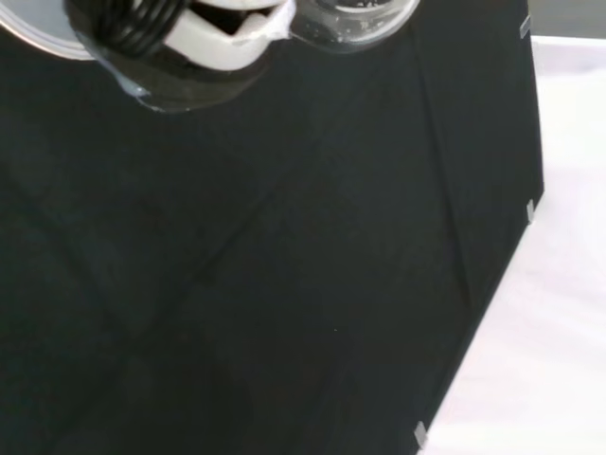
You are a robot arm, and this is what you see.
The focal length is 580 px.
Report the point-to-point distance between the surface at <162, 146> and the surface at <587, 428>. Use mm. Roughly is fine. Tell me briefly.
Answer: As the crow flies, the surface at <162, 146> to the surface at <587, 428> is 669 mm.
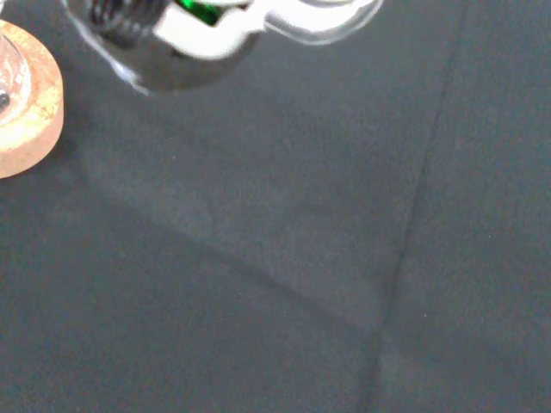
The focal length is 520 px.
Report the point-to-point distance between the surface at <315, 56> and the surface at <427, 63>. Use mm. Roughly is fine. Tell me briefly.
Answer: As the crow flies, the surface at <315, 56> to the surface at <427, 63> is 100 mm.
